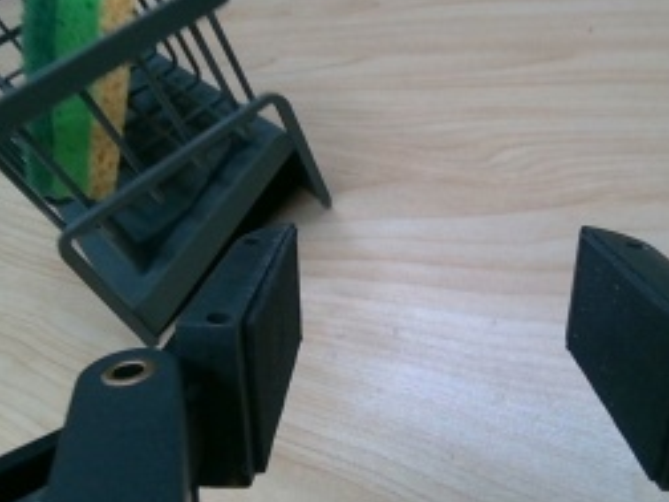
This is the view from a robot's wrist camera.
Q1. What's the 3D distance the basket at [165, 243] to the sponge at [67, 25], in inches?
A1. 3.3 in

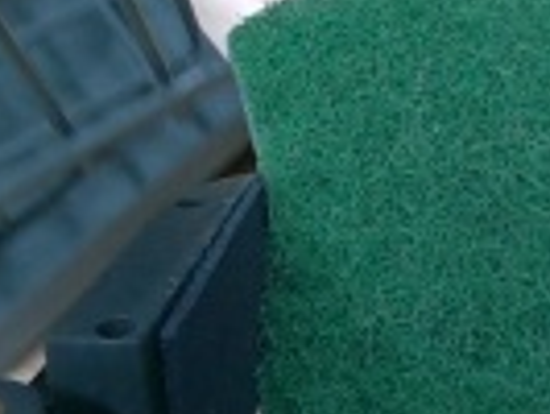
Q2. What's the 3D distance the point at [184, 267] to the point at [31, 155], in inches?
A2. 5.0 in

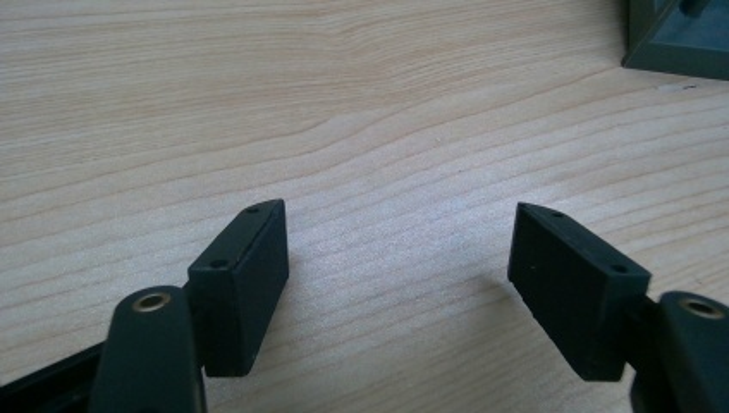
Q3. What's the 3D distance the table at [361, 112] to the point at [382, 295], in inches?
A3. 2.8 in

